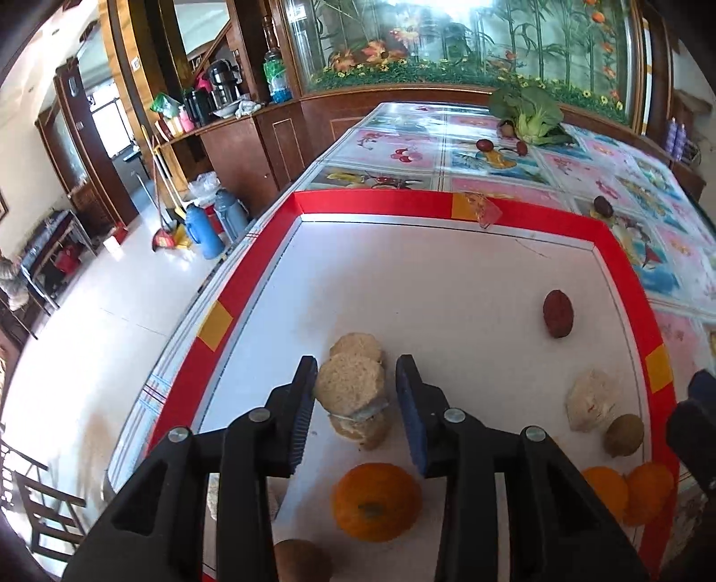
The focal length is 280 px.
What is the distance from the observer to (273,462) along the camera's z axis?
0.209ft

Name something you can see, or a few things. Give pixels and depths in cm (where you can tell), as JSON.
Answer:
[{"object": "pale round", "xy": [591, 401]}, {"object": "dark red date", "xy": [558, 314], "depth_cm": 12.2}, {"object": "kiwi", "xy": [623, 435]}, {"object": "orange", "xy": [376, 502], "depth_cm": 7.1}, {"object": "floor", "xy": [90, 336]}]

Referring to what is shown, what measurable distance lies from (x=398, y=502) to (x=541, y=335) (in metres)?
0.12

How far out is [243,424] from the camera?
2.82 inches

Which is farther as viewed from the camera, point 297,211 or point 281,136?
point 281,136

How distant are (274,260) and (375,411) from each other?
0.13 m

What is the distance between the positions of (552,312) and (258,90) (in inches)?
61.28

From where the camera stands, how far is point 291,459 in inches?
2.60

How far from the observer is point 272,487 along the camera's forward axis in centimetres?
9.7

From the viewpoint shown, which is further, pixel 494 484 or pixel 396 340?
pixel 396 340

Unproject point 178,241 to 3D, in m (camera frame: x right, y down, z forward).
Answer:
(-1.319, -0.398, 1.722)

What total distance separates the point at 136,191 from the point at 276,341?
4056 millimetres

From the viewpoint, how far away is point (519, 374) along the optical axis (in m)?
0.12

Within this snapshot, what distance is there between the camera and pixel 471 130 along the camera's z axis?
0.38 metres

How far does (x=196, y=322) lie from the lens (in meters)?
0.16

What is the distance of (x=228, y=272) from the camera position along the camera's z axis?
0.618ft

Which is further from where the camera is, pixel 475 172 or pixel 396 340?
pixel 475 172

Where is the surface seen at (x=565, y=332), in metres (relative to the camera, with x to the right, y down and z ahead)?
(0.117, 0.021, 0.119)
